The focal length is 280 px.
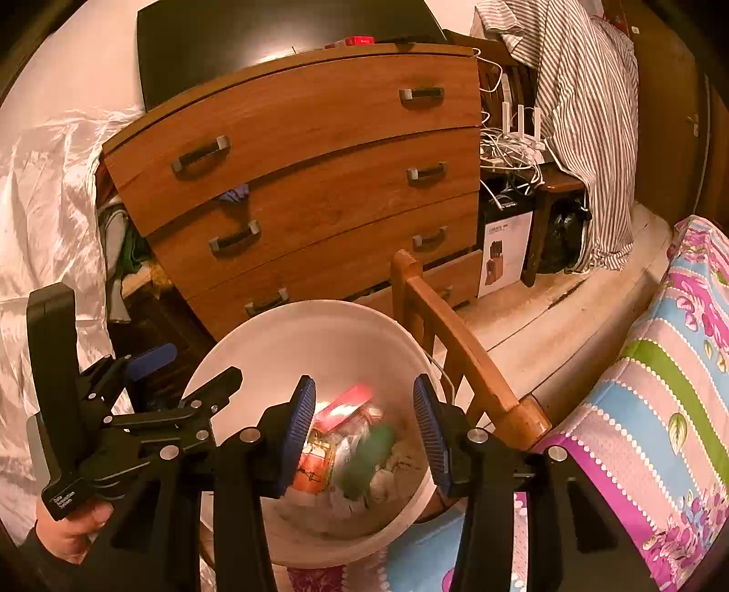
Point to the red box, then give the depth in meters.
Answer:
(344, 405), 0.318 meters

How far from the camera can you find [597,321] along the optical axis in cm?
76.9

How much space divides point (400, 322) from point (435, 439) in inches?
10.31

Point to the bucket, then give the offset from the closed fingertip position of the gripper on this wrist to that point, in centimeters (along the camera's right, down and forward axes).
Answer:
[319,319], offset (-5.0, -2.9, 15.6)

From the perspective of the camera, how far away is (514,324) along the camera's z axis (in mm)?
837

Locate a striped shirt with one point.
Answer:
[588,114]

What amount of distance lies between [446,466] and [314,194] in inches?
20.39

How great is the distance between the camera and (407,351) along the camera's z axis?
240 millimetres

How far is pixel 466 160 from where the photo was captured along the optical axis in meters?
0.564

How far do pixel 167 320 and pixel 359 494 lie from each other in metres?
0.576

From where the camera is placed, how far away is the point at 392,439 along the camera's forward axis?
0.291m

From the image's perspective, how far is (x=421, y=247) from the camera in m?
0.693

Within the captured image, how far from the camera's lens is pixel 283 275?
58.6 cm

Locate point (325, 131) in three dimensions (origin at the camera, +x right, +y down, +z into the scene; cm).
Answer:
(-7.3, -31.7, 41.3)

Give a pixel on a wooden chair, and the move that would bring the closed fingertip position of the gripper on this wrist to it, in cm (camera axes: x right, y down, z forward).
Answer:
(456, 351), offset (8.0, -0.1, 11.6)

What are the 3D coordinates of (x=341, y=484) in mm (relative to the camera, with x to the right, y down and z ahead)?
(-30, 207, 290)

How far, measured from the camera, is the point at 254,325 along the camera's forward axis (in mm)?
268

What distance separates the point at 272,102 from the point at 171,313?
1.708 ft

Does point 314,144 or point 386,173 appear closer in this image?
point 314,144

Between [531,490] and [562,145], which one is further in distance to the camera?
[562,145]
